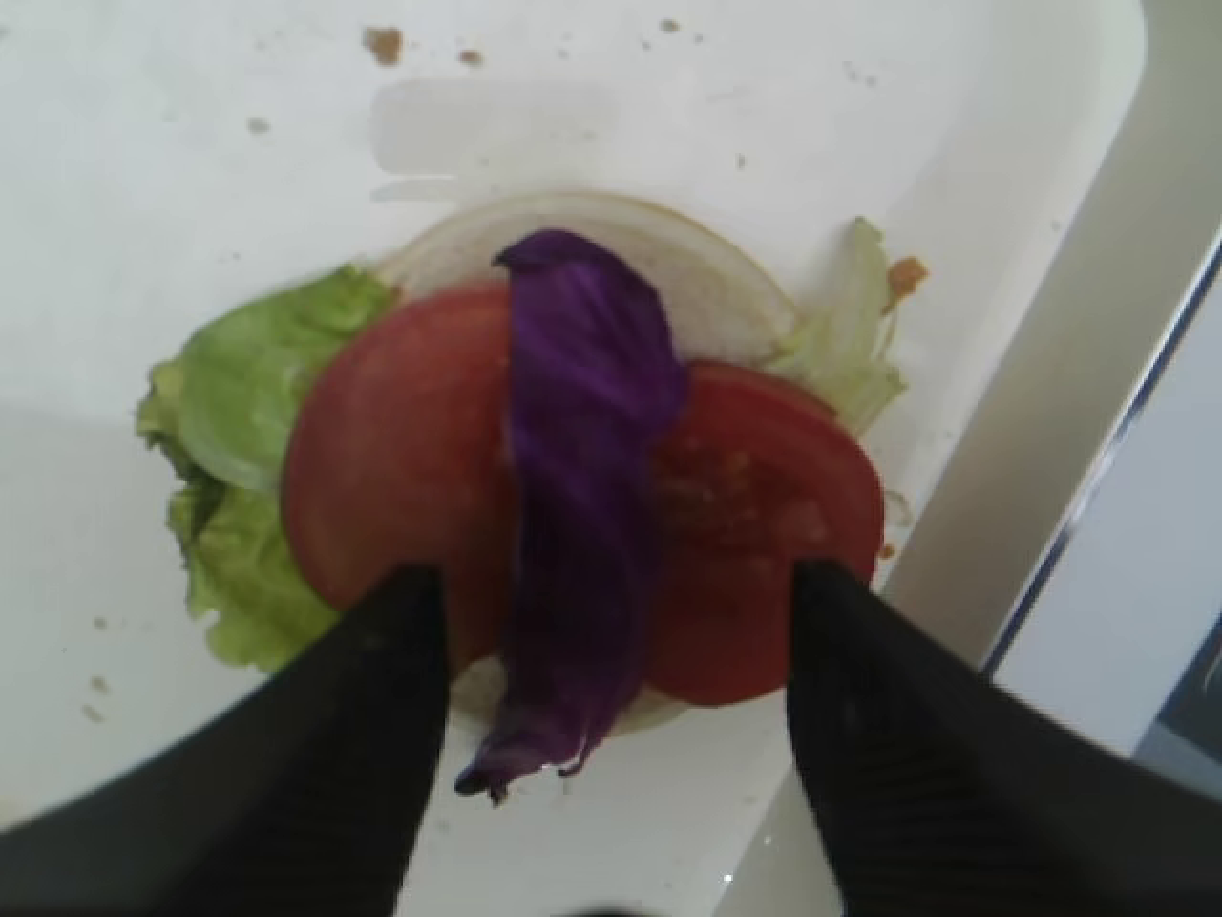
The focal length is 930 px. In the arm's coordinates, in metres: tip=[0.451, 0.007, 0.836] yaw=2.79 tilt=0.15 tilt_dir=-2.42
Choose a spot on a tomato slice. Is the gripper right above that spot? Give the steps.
Tomato slice: pixel (766, 486)
Going straight down, the gripper lands at: (613, 593)
Error right in the image ≈ 0.023 m
Error up in the image ≈ 0.013 m
Image right, in the arm's axes = (cos(yaw), sin(yaw)) = (cos(2.79), sin(2.79)) = (-0.939, 0.344)
Image up, in the arm's axes = (-sin(yaw), cos(yaw)) = (-0.344, -0.939)
Move = error right · image right + error up · image up = 0.023 · (-0.939, 0.344) + 0.013 · (-0.344, -0.939) = (-0.026, -0.004) m
Target = tip + move = (0.451, 0.007) + (-0.026, -0.004) = (0.425, 0.003) m
Distance to move = √((-0.026)² + (-0.004)²) = 0.026 m
Lined up (within 0.02 m)? 0.026 ≥ 0.02, so no
